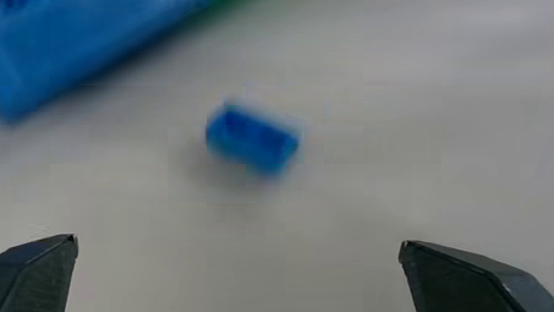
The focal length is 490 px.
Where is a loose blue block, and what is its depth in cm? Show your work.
Pixel: (253, 140)
Edge pixels: (209, 121), (290, 159)
Apparent size = sqrt((290 - 209)^2 + (159 - 121)^2) = 89 px
True size: about 3.2 cm
Distance from the camera = focal length * true size / apparent size = 490 * 3.2 / 89 = 17.6 cm
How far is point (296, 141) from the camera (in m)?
0.165
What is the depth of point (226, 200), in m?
0.155
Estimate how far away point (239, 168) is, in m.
0.163
